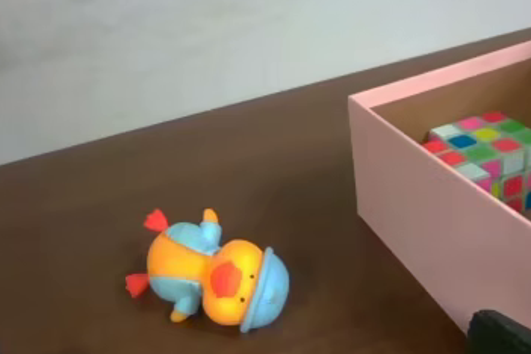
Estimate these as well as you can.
- the duck toy depth (inches): 11.5
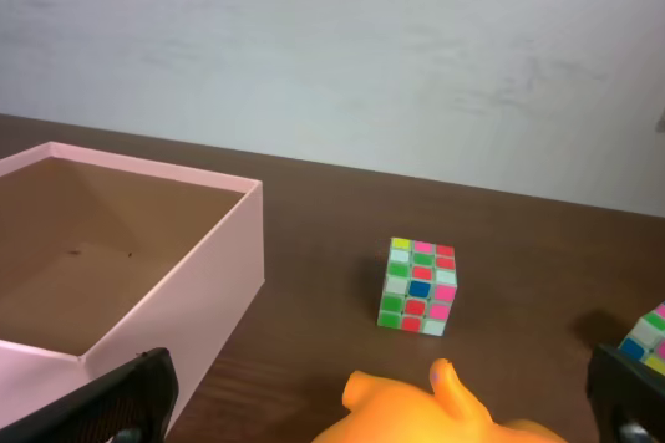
- the cube at pixel (x=420, y=284) depth (inches): 12.4
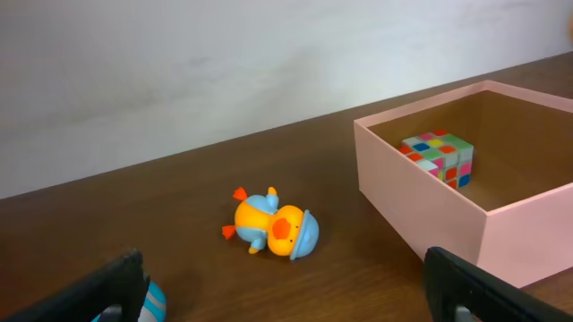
- the yellow toy depth (inches): 11.5
